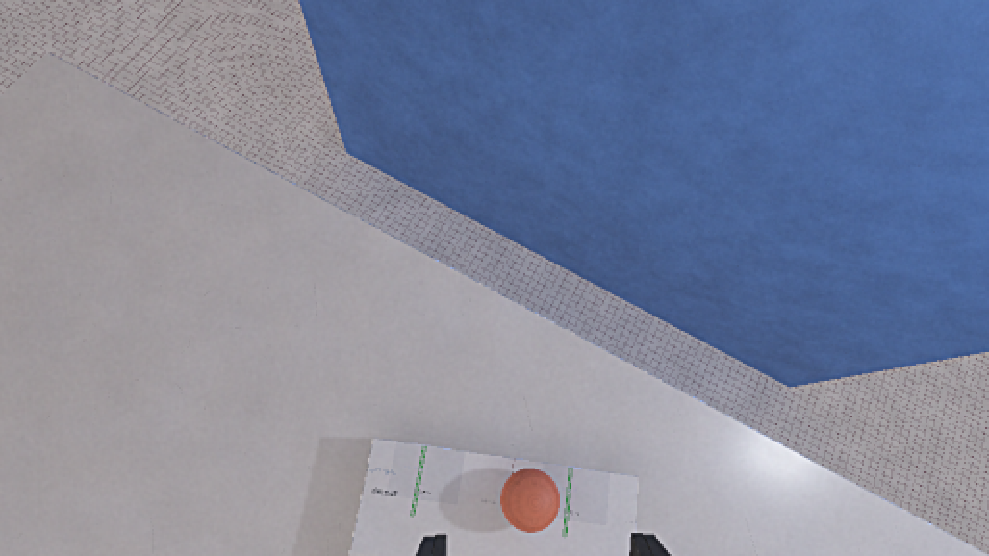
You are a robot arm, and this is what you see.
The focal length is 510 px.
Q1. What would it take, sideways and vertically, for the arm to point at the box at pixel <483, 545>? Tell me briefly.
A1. 16 millimeters to the left and 190 millimeters down should do it.

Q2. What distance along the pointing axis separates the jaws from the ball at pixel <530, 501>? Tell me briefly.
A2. Looks like 215 millimeters.

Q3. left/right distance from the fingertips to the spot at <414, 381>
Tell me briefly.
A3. My estimate is 75 millimeters to the left.

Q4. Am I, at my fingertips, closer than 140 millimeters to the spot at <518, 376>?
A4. No.

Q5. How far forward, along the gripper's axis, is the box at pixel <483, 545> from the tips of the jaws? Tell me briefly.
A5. About 233 millimeters, forward only.

